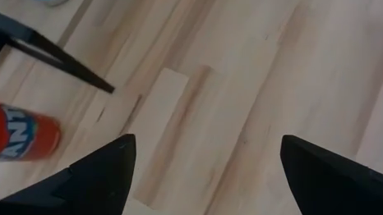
Checking: how far is the tabletop near (267, 75) from my camera right now?
[a] 6.6 inches
[b] 3.1 inches
[c] 14.2 inches
[d] 30.5 inches
Answer: c
Camera-to-spot at pixel (210, 126) range?
[a] 13.9 inches
[b] 20.0 inches
Answer: a
Depth check: is the spot at pixel (256, 150) in front of the spot at pixel (147, 19) from the camera's point of view?
[a] No
[b] Yes
Answer: b
How far does the camera sit from the spot at pixel (330, 9)?
[a] 8.1 inches
[b] 4.4 inches
[c] 14.6 inches
Answer: c
